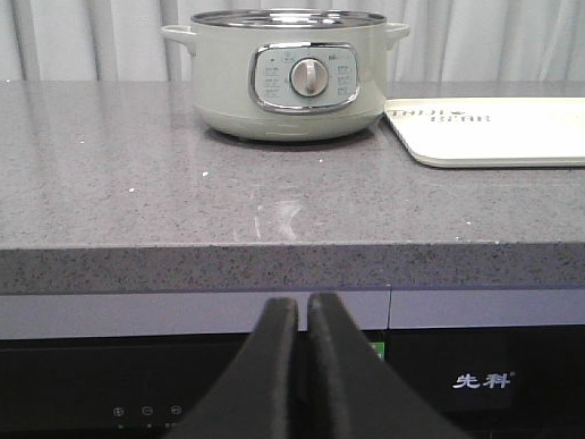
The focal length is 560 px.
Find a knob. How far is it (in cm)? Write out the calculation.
Pixel: (308, 74)
Endpoints: (290, 77), (328, 77)
Size in pixels = 328 - 290 = 38 px
Physical size ~ 4.0 cm
Depth = focal length * physical size / size in pixels = 560 * 4.0 / 38 = 58.9 cm
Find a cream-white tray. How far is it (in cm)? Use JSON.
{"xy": [452, 133], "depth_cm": 68.6}
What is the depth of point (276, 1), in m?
0.965
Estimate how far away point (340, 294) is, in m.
0.451
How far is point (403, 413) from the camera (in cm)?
7.4
